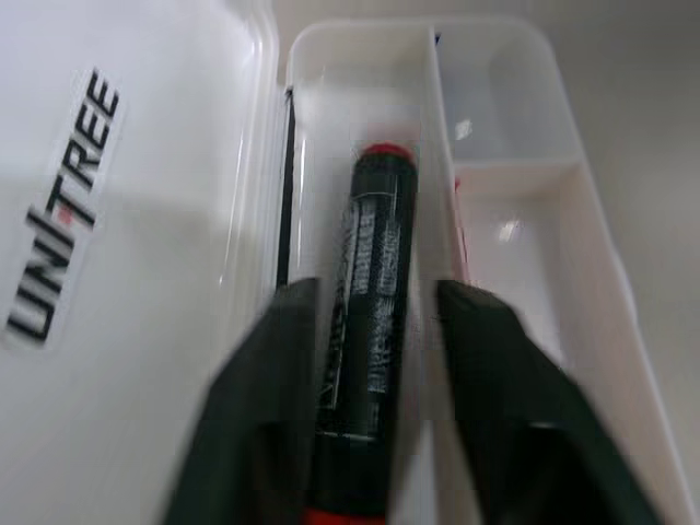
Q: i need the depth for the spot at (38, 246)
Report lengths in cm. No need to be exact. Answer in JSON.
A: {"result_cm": 8}
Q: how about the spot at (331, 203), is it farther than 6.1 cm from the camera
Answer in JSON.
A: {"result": true}
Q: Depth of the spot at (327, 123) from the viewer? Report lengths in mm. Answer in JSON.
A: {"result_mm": 142}
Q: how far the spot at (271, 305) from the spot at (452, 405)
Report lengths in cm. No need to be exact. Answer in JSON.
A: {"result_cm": 4}
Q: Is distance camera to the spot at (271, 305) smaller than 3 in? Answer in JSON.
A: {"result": false}
